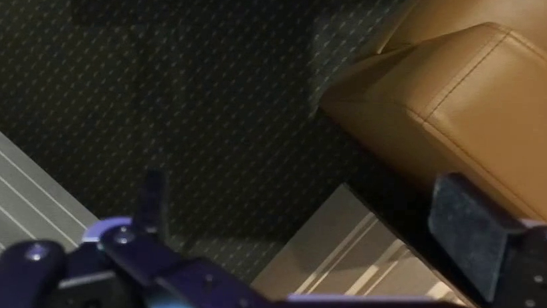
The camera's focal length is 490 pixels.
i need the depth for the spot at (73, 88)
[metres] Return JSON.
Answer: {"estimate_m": 1.072}
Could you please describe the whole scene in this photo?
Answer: The camera looks at a dark surface with a pattern of small light flecks, with a tan, leather-like padded object with visible stitching at the upper right. Grey ridged panels or strips appear at the lower left and bottom centre. Dark purple and black parts of the gripper are along the bottom edge.
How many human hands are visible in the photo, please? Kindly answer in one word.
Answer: Zero
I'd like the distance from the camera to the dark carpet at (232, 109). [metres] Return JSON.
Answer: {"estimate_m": 1.094}
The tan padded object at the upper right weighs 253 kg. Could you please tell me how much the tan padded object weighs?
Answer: It weighs 253 kg.
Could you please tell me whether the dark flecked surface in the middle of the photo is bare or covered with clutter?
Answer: The middle of the dark flecked surface is bare.
